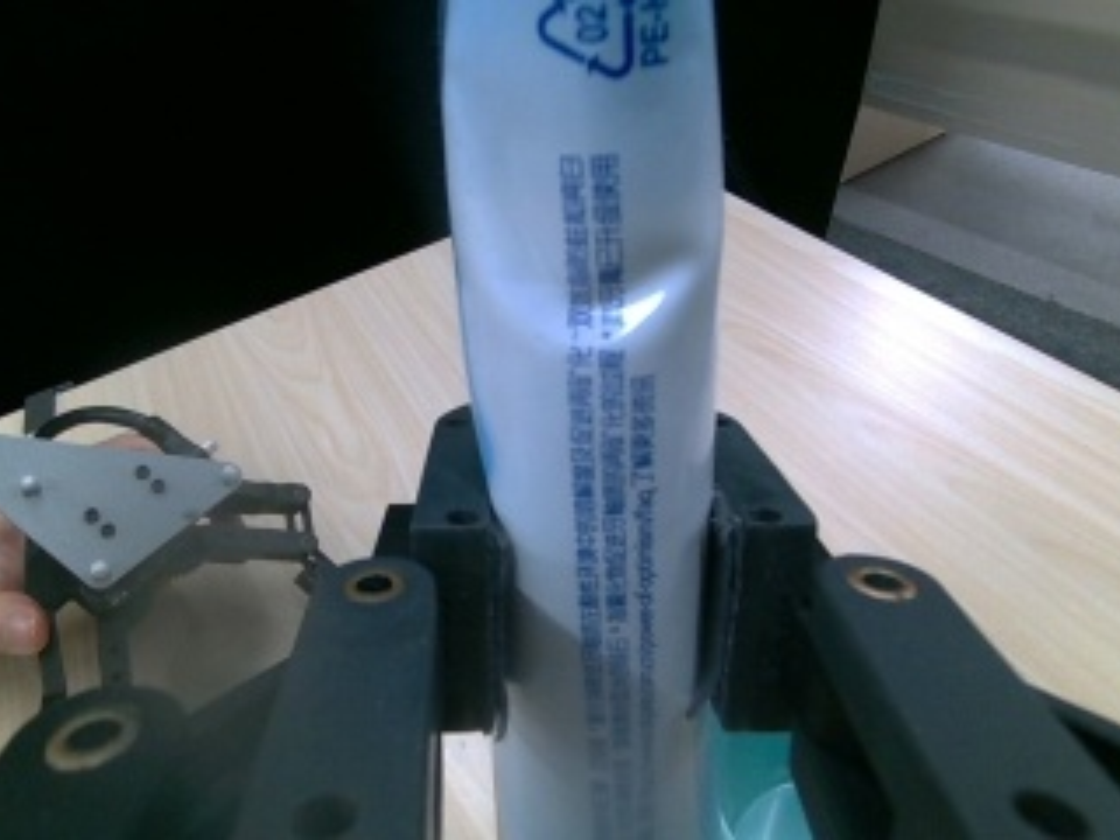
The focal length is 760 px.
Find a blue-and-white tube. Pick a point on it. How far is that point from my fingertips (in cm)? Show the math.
Where the fingertips would meet: pixel (573, 463), depth: about 11.2 cm
Blue-and-white tube: pixel (579, 78), depth: about 6.3 cm
Ahead = object depth - fingertip depth = 6.3 - 11.2 = -4.9 cm
Right of the fingertips: about -0.3 cm
Down from the fingertips: about -3.5 cm
Distance = sqrt(ahead^2 + right^2 + down^2) = sqrt((-4.9)^2 + (-0.3)^2 + (-3.5)^2) = 6.0 cm
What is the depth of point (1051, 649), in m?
0.293
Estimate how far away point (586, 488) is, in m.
0.075
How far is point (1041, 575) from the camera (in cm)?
31.6
